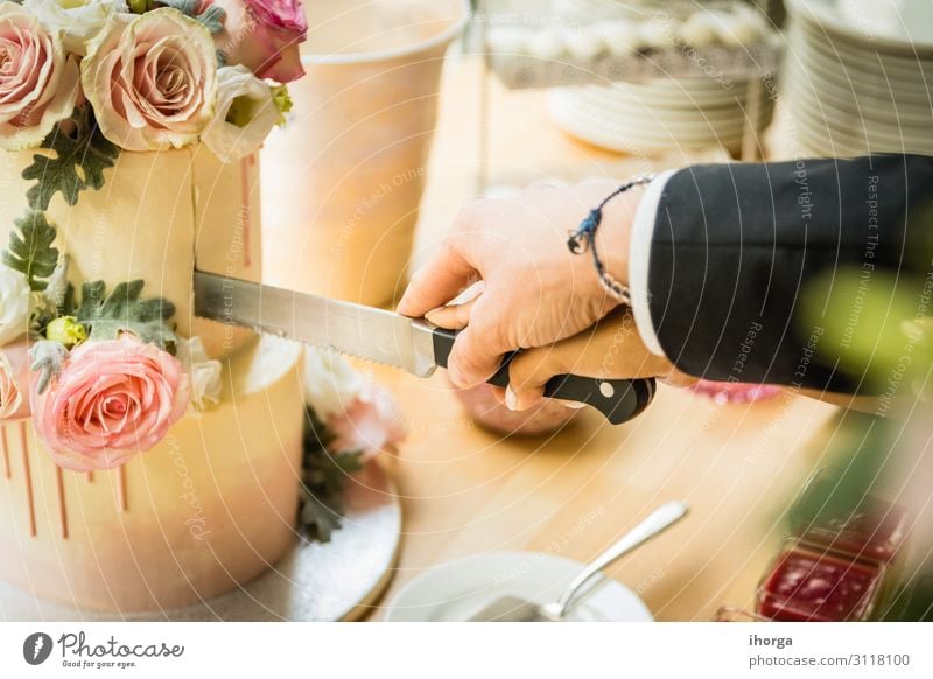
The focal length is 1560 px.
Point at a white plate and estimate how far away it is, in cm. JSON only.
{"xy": [509, 580], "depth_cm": 91.9}
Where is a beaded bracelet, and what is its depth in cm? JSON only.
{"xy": [589, 240], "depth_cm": 82.4}
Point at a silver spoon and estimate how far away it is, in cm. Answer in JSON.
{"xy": [584, 575], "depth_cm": 90.5}
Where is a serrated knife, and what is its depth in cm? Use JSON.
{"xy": [387, 337], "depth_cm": 85.7}
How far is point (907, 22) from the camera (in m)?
0.908
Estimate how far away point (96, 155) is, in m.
0.820
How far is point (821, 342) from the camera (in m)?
0.835
